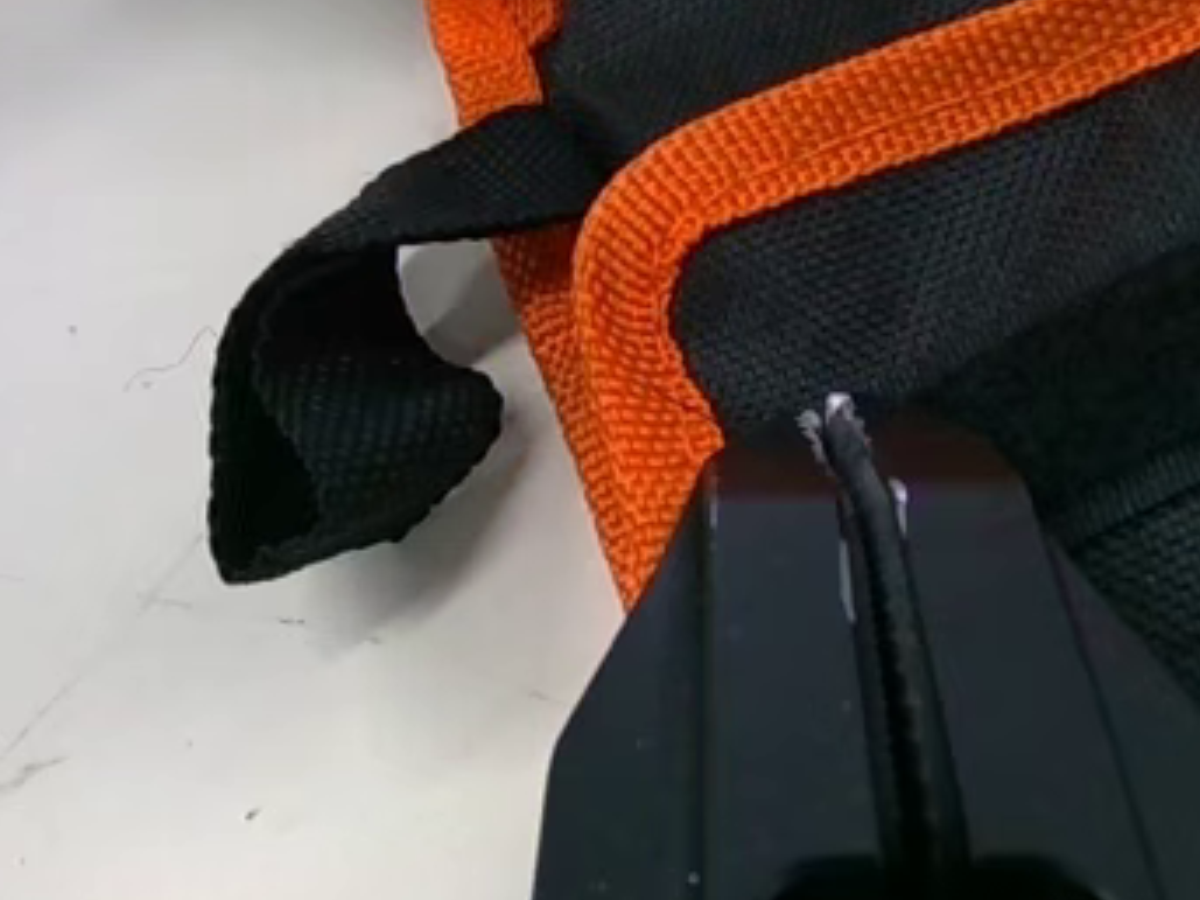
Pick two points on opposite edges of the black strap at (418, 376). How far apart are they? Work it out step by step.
Actual span: about 2.4 cm
Opposite edges: (290, 248), (488, 446)
Span in pixels = sqrt((488 - 290)^2 + (446 - 248)^2) = 280 px
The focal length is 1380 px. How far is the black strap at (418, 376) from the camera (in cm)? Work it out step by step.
Depth = focal length * actual span / span in pixels = 1380 * 2.4 / 280 = 11.8 cm
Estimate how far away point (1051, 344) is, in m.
0.10
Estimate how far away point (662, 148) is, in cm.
11.4
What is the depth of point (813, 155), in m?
0.11
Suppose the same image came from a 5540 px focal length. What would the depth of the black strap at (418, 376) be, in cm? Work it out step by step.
Depth = focal length * actual span / span in pixels = 5540 * 2.4 / 280 = 47.5 cm
